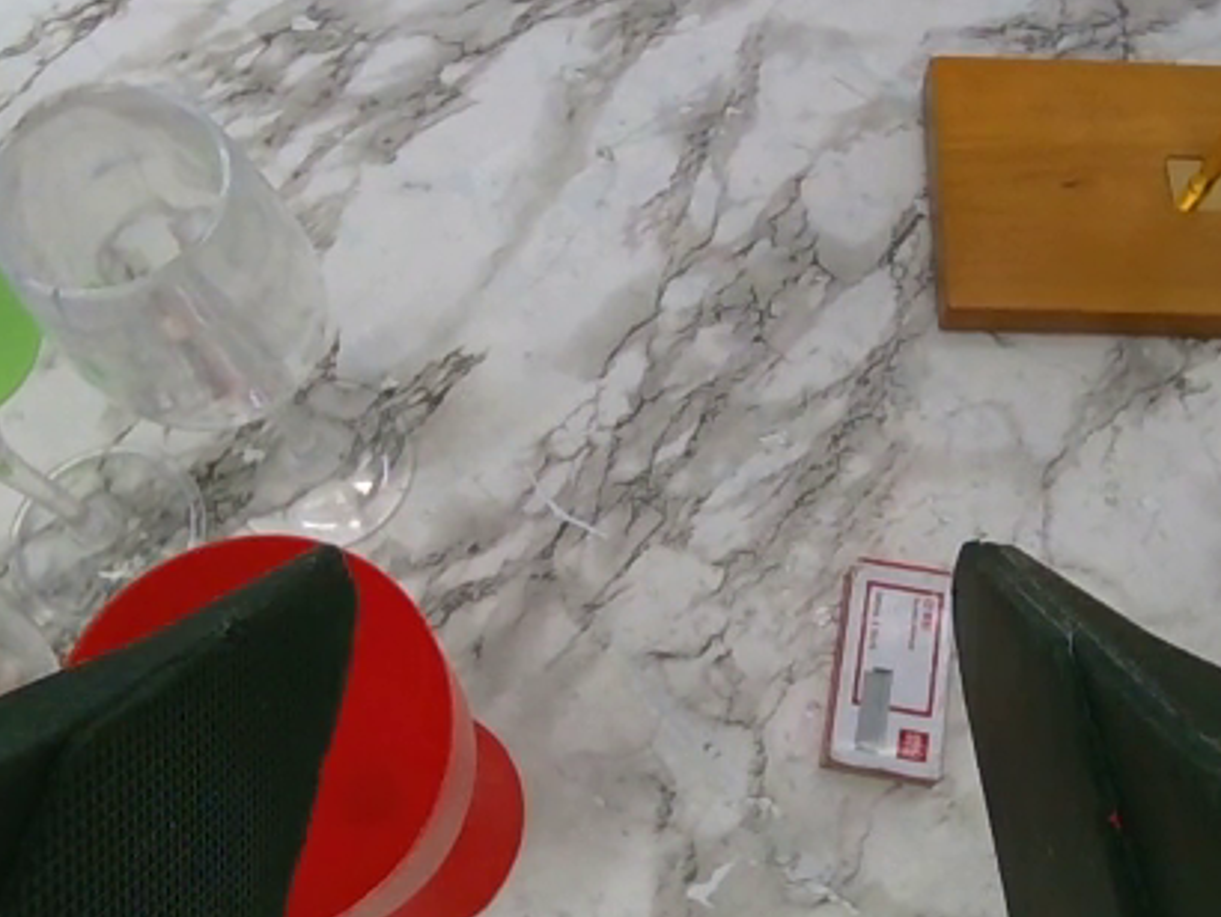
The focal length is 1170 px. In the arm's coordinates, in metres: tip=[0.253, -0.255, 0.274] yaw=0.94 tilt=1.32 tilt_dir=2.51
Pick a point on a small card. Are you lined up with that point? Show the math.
Small card: at (891, 671)
Where the gripper would land, going straight down: (678, 820)
Offset right in the image: about 0.071 m
Offset up in the image: about 0.046 m
Image right, in the arm's axes = (cos(yaw), sin(yaw)) = (cos(0.94), sin(0.94)) = (0.590, 0.808)
Image up, in the arm's axes = (-sin(yaw), cos(yaw)) = (-0.808, 0.590)
Move = offset right * image right + offset up * image up = 0.071 * (0.590, 0.808) + 0.046 * (-0.808, 0.590) = (0.005, 0.085) m
New position = tip + move = (0.253, -0.255) + (0.005, 0.085) = (0.258, -0.170) m
Distance to move = sqrt(0.005^2 + 0.085^2) = 0.085 m
Lined up (within 0.02 m)? 0.085 >= 0.02, so no
